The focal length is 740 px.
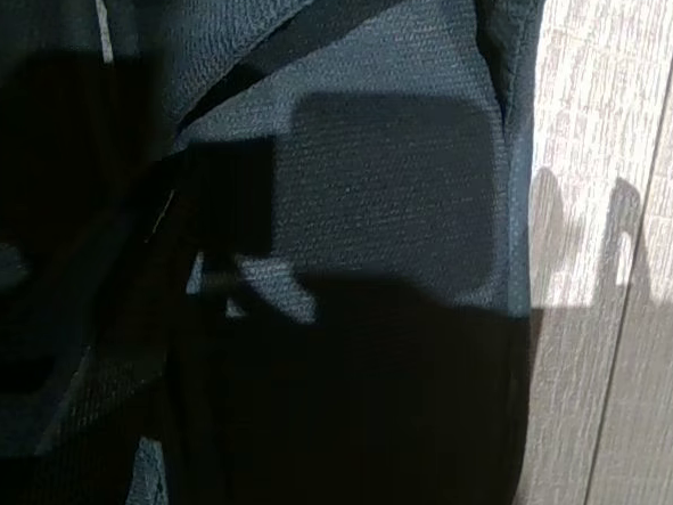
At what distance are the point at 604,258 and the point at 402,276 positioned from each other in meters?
0.056

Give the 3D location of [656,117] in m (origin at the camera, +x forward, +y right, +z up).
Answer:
(0.180, 0.082, 0.035)

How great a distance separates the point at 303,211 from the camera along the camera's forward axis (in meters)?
0.163

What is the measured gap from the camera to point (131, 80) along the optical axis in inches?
6.15

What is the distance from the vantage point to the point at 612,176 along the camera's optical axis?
181 mm

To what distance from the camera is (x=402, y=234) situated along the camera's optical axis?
16.5 centimetres

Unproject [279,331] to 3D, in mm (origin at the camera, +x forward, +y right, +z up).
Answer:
(167, -12, -17)

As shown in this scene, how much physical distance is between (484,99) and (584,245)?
48mm

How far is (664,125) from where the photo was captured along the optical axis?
18.1 centimetres

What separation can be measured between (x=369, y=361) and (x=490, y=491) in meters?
0.047

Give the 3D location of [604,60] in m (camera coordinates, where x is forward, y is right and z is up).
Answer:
(0.176, 0.067, 0.048)

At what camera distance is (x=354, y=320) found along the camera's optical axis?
0.169 meters

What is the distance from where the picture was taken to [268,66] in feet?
0.522

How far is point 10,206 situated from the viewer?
148 mm

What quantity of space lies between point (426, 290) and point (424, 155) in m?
0.031

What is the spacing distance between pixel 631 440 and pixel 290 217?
11.0 centimetres

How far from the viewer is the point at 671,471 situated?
0.643ft

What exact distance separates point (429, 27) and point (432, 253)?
0.167 feet
